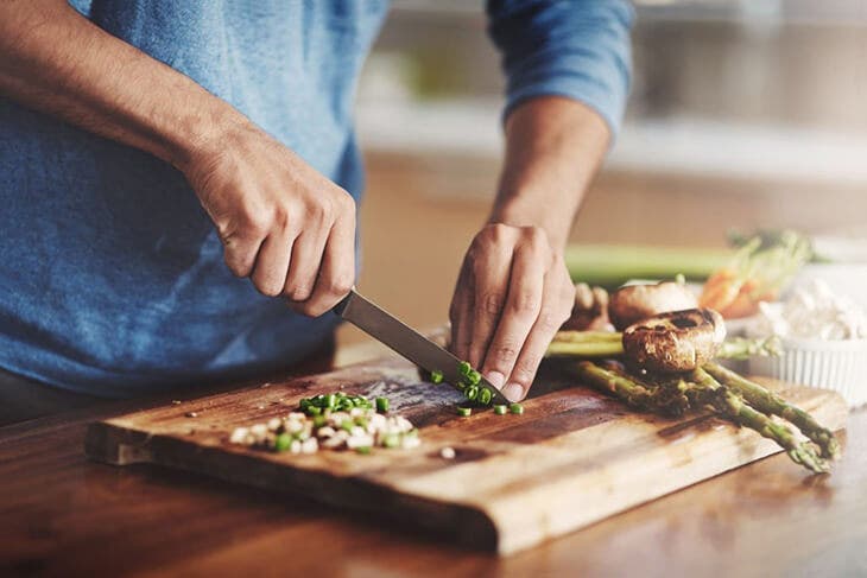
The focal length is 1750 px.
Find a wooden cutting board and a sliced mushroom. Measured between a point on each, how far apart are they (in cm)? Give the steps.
Wooden cutting board: pixel (489, 449), depth ≈ 99.5 cm
Sliced mushroom: pixel (675, 341), depth ≈ 112.3 cm
Offset across the image ≈ 13.6 cm
Depth offset = 112.3 - 99.5 = 12.8 cm
Straight-line distance = √(offset across the image² + depth offset²) = √(13.6² + 12.8²) = 18.7 cm
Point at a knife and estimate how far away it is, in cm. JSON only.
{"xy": [406, 341], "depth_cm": 112.9}
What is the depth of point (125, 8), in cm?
113.4
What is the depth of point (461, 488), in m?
0.928
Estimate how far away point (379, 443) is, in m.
0.996
